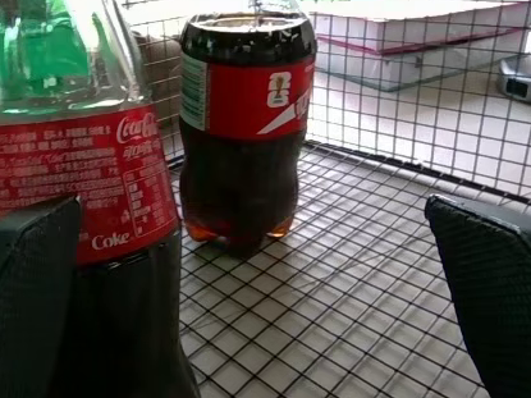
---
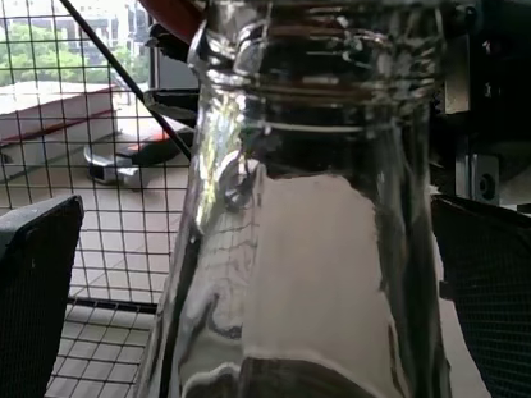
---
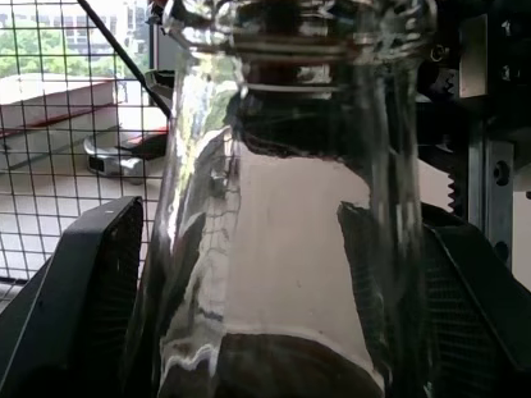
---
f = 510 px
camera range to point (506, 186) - 5.3 inches.
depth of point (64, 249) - 2.8 inches.
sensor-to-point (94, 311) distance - 2.5 inches.
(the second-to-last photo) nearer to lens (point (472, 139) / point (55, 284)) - Point (55, 284).
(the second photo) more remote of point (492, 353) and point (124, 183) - Point (124, 183).
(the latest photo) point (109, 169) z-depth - 18.5 inches.
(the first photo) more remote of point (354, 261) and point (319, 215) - Point (319, 215).
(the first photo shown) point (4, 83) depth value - 4.1 inches.
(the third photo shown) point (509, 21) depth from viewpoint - 4.9 inches.
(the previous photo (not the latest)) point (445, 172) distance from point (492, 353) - 3.6 inches.
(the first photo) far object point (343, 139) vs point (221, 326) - Point (343, 139).
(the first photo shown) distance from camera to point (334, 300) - 9.0 inches.
